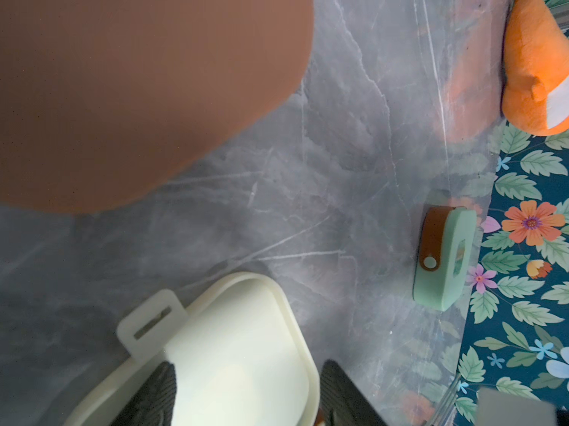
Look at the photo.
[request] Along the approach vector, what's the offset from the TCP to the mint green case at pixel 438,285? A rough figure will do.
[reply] Roughly 15 centimeters
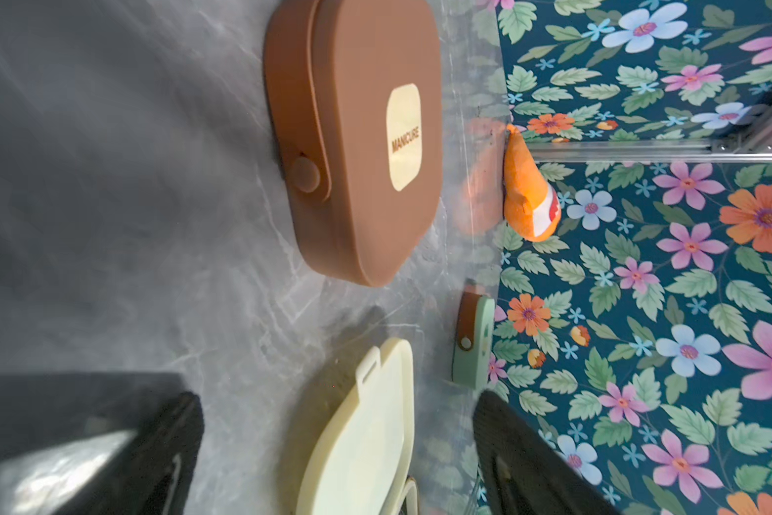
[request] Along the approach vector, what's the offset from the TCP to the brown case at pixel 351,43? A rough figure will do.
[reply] Roughly 5 centimeters
